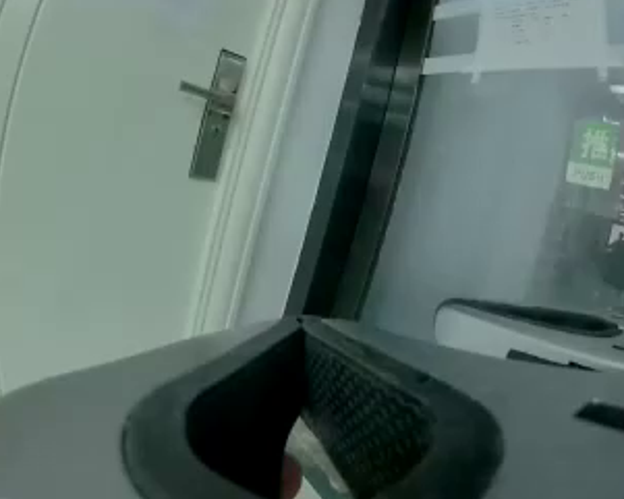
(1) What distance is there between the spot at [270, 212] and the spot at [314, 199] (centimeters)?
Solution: Approx. 15.3cm
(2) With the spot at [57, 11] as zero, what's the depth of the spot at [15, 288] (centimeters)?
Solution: Approx. 16.4cm
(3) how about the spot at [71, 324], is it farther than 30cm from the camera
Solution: Yes
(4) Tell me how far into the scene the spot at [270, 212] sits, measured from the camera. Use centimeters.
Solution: Approx. 84.4cm
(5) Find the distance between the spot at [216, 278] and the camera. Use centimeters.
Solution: Approx. 81.7cm
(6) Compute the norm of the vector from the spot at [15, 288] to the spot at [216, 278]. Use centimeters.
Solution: Approx. 49.0cm
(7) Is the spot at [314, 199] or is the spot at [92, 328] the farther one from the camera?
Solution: The spot at [314, 199]
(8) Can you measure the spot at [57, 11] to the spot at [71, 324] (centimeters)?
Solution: Approx. 72.2cm
